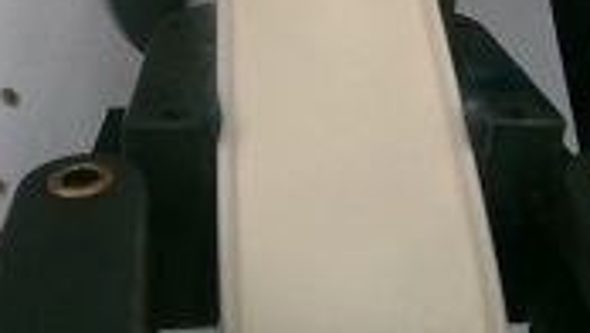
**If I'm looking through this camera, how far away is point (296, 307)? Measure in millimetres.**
71

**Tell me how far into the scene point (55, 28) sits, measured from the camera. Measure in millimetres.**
227

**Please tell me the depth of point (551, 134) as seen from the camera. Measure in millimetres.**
80

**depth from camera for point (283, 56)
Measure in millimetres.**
84

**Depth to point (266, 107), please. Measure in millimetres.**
81

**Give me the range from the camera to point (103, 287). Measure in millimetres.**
61

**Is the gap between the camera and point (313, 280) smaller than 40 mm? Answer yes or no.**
No.

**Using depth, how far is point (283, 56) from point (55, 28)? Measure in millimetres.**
163

